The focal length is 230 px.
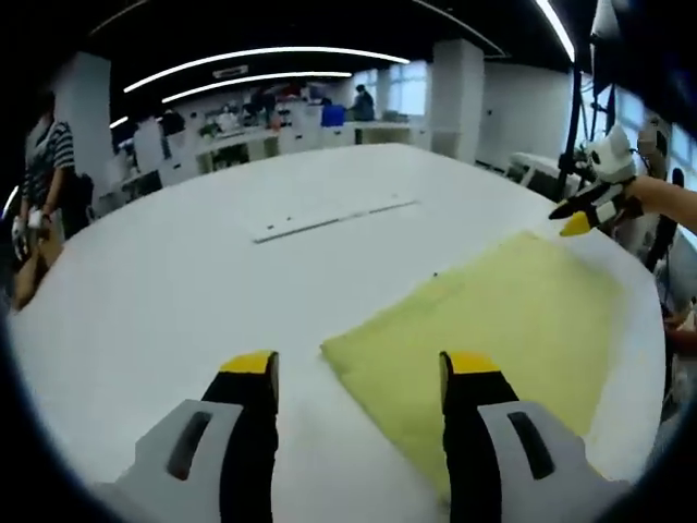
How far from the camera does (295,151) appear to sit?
6.534ft

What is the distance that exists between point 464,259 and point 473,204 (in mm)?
210

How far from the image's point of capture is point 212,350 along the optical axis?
0.161 meters

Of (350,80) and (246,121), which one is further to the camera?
(350,80)

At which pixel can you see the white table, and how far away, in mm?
(196, 272), 245 mm

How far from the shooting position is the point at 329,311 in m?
0.204

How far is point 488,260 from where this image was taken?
0.261m

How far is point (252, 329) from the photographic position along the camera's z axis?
184 millimetres

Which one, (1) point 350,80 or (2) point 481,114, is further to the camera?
(1) point 350,80

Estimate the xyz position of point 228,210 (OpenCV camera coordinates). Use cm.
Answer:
(-25.3, -9.0, 39.5)

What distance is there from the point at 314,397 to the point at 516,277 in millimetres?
256

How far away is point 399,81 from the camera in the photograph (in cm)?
386.4

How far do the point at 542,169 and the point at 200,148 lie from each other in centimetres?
299.2

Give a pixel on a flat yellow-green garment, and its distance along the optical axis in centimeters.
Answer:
(496,321), 18.4 centimeters

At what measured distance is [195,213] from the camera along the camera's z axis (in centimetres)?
40.3

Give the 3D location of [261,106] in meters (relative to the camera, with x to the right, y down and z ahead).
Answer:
(-2.135, -3.360, 4.032)

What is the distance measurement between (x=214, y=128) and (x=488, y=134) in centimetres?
565.4

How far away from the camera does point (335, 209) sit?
0.375 metres

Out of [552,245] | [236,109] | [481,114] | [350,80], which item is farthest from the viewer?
[350,80]
